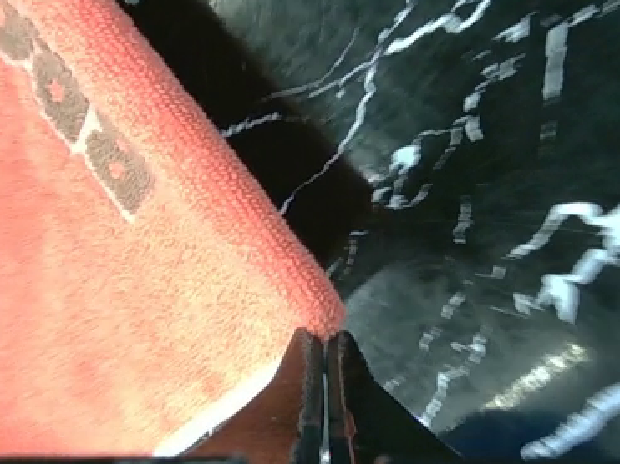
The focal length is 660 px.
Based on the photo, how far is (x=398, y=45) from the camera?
17.3 cm

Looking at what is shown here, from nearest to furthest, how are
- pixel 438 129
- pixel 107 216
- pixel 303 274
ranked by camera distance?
pixel 303 274, pixel 438 129, pixel 107 216

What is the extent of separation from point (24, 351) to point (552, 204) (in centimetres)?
17.2

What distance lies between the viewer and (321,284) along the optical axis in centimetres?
15.4

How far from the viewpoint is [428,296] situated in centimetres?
18.7

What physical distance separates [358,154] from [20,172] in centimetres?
10.6

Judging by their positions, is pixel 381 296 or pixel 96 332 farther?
pixel 96 332

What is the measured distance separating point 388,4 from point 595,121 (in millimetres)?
61

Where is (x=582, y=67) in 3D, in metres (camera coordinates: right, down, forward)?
(0.069, -0.042, 0.164)

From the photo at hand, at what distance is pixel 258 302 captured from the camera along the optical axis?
0.161 m

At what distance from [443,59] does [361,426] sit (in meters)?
0.113

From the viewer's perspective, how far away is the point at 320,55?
7.01 inches

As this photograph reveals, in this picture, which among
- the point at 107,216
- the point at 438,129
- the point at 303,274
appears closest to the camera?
the point at 303,274

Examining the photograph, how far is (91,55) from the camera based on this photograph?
15.8 cm

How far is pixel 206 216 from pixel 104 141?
0.043 meters

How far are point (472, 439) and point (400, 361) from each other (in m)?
0.033

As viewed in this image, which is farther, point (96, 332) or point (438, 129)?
point (96, 332)

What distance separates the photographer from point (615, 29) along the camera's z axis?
0.527 ft

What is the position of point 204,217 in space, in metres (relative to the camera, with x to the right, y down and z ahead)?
(-0.025, -0.003, 0.155)

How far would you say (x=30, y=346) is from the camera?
8.55 inches

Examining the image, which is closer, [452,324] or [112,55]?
[112,55]

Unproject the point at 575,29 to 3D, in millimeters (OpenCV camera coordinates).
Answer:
(66, -51, 163)

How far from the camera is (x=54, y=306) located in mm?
213
